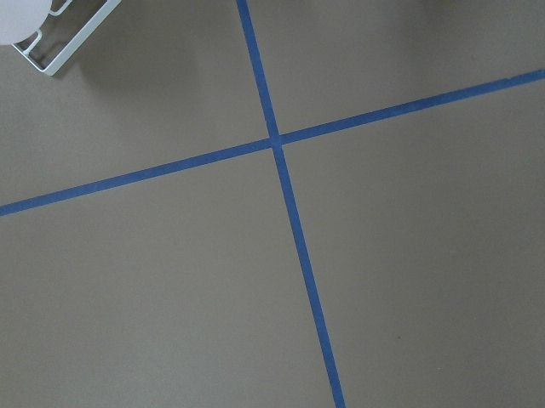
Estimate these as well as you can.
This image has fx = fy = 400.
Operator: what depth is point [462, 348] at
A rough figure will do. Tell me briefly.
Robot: The camera's distance to point [462, 348] comes out to 16 inches.
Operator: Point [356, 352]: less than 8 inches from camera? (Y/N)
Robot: N
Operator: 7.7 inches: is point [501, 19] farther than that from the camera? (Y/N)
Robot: Y
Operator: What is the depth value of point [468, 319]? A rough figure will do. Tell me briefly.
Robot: Point [468, 319] lies at roughly 16 inches from the camera.
